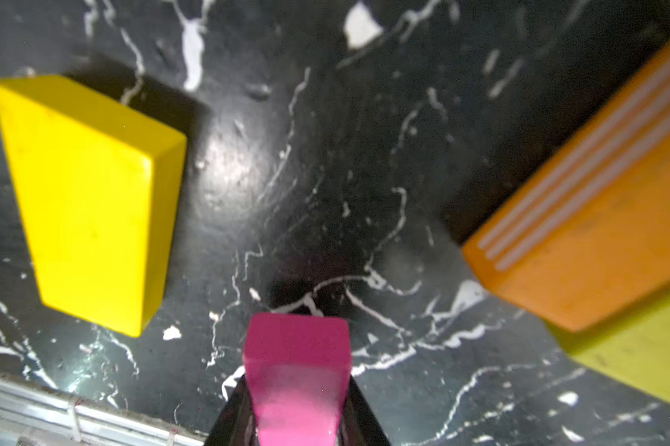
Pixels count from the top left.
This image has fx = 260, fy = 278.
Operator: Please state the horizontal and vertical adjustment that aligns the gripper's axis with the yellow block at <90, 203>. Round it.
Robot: left by 2 in; up by 3 in
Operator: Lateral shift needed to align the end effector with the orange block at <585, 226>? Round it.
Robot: right by 2 in
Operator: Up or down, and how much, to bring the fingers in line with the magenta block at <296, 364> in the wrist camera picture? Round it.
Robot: up by 1 in
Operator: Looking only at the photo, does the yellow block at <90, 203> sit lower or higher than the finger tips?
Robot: higher
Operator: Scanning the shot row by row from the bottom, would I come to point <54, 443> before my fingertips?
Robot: yes
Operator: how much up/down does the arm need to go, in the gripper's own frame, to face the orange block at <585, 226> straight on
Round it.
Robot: up by 3 in
